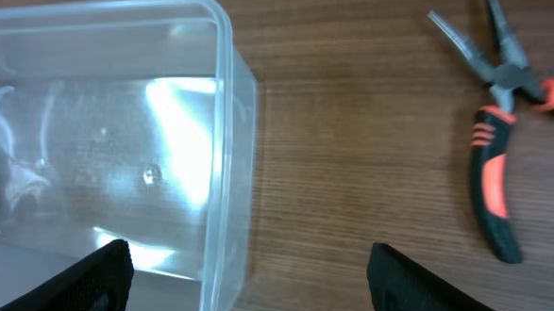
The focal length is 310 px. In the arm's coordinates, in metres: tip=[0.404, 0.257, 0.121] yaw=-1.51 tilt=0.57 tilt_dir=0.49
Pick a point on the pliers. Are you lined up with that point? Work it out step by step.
Pliers: pixel (507, 77)
Spot straight below the gripper: (296, 206)
Error right in the picture ≈ 0.128 m
Error up in the picture ≈ 0.083 m
Picture right, in the arm's axes = (cos(yaw), sin(yaw)) = (cos(-1.51), sin(-1.51)) = (0.061, -0.998)
Picture up, in the arm's axes = (-sin(yaw), cos(yaw)) = (0.998, 0.061)
Move = error right × picture right + error up × picture up = 0.128 × (0.061, -0.998) + 0.083 × (0.998, 0.061) = (0.091, -0.123) m
Target = tip + move = (0.404, 0.257) + (0.091, -0.123) = (0.495, 0.134) m
Distance to move = √(0.091² + (-0.123)²) = 0.153 m
Lined up (within 0.02 m)? 0.153 ≥ 0.02, so no
